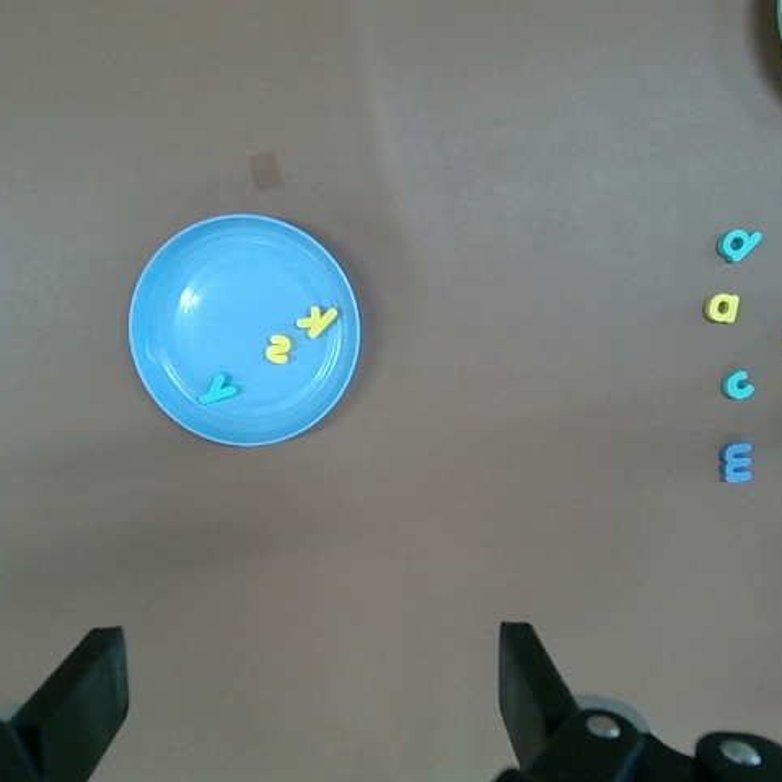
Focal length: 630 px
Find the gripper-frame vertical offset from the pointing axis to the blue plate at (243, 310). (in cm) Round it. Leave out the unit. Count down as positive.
-10

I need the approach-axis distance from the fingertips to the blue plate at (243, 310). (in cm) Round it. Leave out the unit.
40

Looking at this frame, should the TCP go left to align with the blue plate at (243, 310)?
yes

